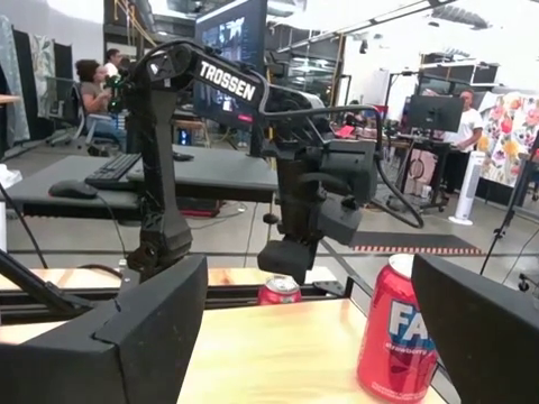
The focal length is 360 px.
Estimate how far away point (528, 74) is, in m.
4.860
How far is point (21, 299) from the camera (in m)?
0.594
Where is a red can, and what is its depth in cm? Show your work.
Position in the image: (279, 292)
Endpoints: (259, 291), (299, 288)
Size in the image = sqrt((299 - 259)^2 + (291 - 288)^2) = 40 px
True size: about 5.4 cm
Depth = focal length * true size / size in the image = 360 * 5.4 / 40 = 48.6 cm
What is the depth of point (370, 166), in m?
0.447
